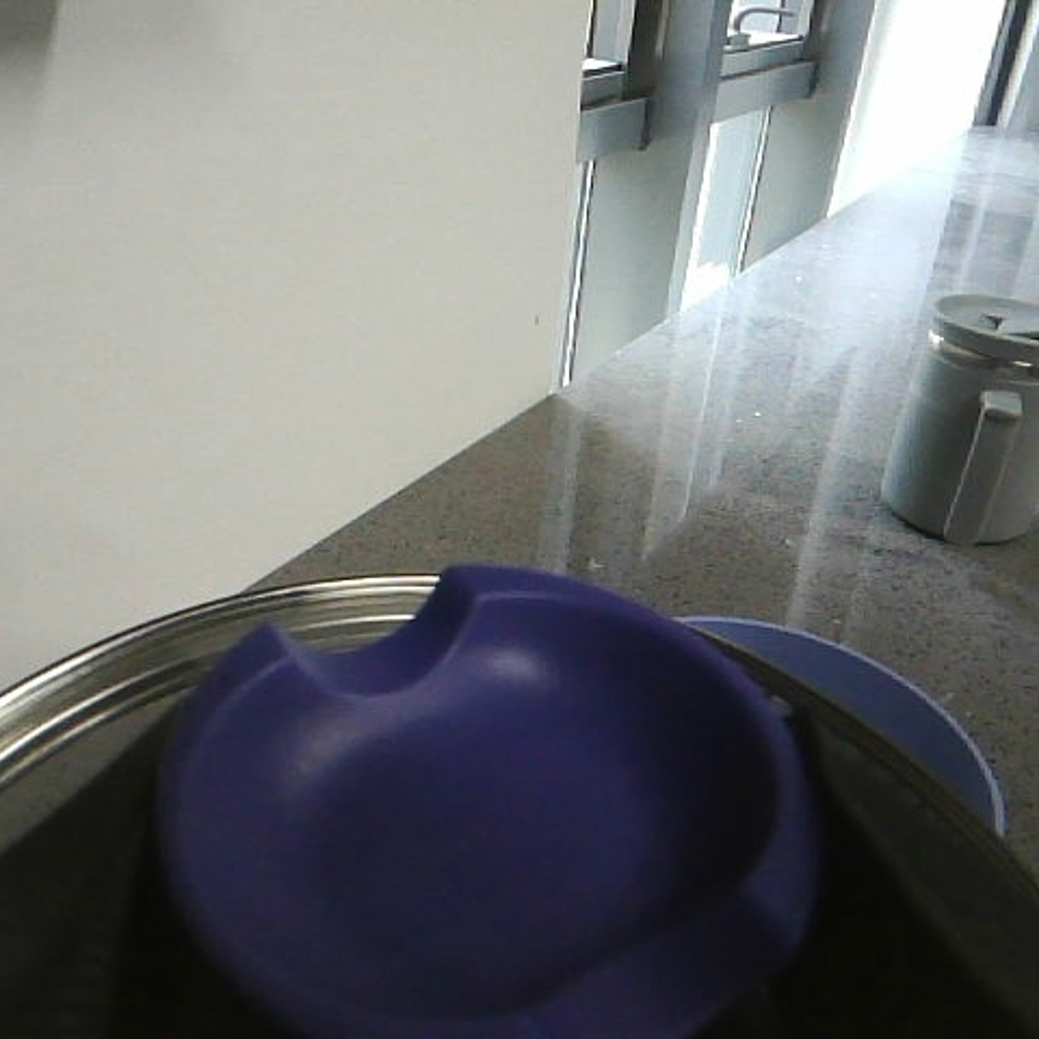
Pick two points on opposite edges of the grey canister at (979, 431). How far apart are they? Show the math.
Actual size ≈ 14.3 cm
Endpoints: (945, 537), (1021, 302)
Size in the image = sqrt((1021 - 945)^2 + (537 - 302)^2) = 247 px
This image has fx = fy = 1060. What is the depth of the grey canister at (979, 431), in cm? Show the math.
Distance from the camera = focal length * actual size / size in the image = 1060 * 14.3 / 247 = 61.4 cm
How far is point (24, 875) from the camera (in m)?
0.075
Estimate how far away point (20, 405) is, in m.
0.374
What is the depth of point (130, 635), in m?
0.181
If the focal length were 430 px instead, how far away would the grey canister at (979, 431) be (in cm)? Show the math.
Distance from the camera = focal length * actual size / size in the image = 430 * 14.3 / 247 = 24.9 cm
